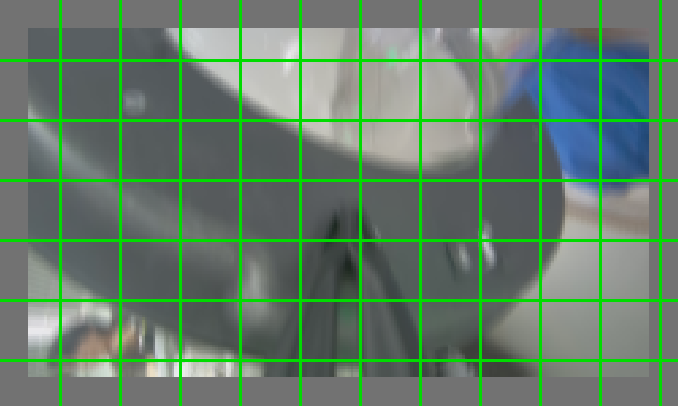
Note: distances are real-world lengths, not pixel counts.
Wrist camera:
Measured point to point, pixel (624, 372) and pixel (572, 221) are 255 mm apart.
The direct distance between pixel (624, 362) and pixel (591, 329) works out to 62 mm.
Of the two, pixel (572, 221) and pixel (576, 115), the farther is pixel (572, 221).
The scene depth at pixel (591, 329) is 426 mm.
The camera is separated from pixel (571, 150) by 370 mm.
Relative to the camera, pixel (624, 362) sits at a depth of 383 mm.
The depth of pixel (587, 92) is 329 mm.
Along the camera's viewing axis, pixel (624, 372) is 382 mm out.
